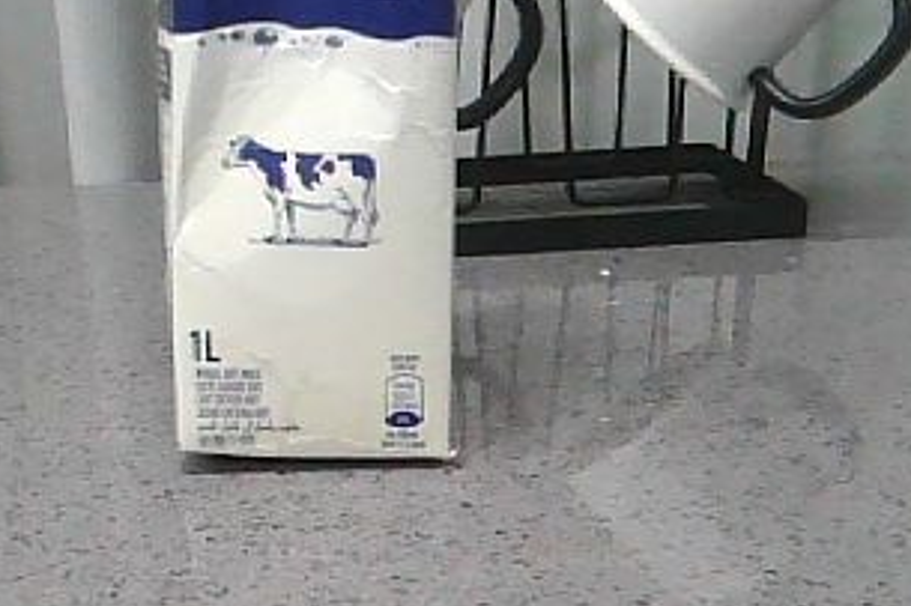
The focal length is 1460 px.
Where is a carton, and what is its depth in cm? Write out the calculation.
Location: (309, 34)
Edges: (162, 164), (452, 164)
Apparent span = 452 − 162 = 290 px
Physical span ≈ 7.2 cm
Depth = focal length × physical span / apparent span = 1460 × 7.2 / 290 = 36.2 cm
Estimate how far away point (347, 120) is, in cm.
35.6
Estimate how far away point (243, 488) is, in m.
0.389
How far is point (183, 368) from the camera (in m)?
0.385
